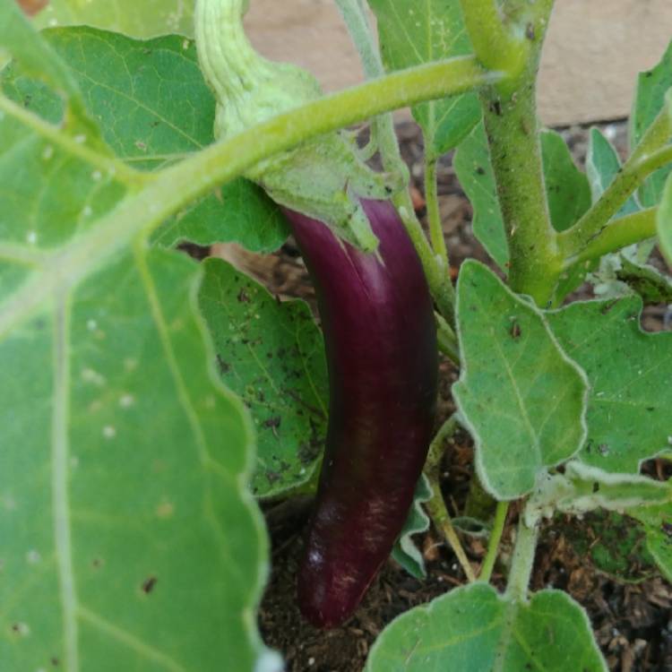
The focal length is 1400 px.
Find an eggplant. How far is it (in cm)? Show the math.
Location: (367, 404)
Opposite edges: (346, 619), (382, 203)
Apparent span = √((382 - 346)² + (619 - 203)²) = 418 px
Real span ≈ 14.5 cm
Depth = focal length · real span / apparent span = 1400 · 14.5 / 418 = 48.6 cm
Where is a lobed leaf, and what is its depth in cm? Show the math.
Location: (271, 372)
Opposite edges: (229, 264), (305, 481)
Apparent span = √((305 - 229)² + (481 - 264)²) = 230 px
Real span ≈ 8.6 cm
Depth = focal length · real span / apparent span = 1400 · 8.6 / 230 = 52.3 cm
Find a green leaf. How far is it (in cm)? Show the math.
Location: (158, 126)
Opposite edges: (64, 30), (273, 247)
Apparent span = √((273 - 64)² + (247 - 30)²) = 301 px
Real span ≈ 10.4 cm
Depth = focal length · real span / apparent span = 1400 · 10.4 / 301 = 48.4 cm
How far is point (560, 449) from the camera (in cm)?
46.3
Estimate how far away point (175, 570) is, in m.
0.351
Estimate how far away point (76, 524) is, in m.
0.362
